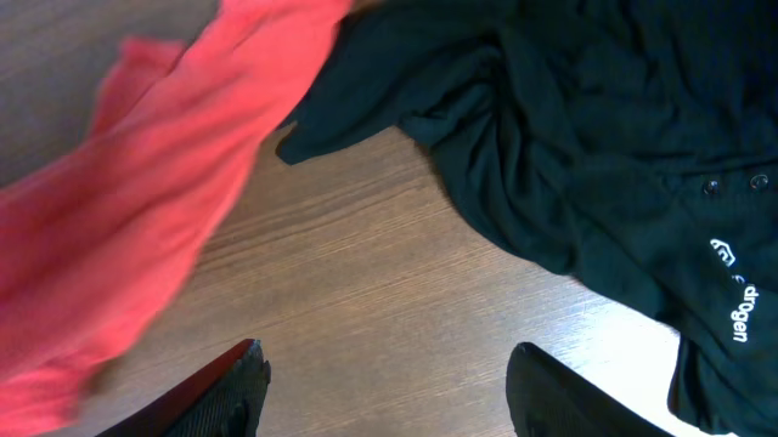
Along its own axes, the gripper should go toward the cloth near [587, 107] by 6.7 inches right and 0.7 inches up.
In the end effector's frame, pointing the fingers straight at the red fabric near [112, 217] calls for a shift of 9.4 inches left and 2.7 inches down.
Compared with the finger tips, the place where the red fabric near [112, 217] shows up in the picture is higher.
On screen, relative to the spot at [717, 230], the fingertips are lower.
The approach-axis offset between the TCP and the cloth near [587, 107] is 10.8 inches.
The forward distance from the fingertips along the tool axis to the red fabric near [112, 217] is 9.2 inches.
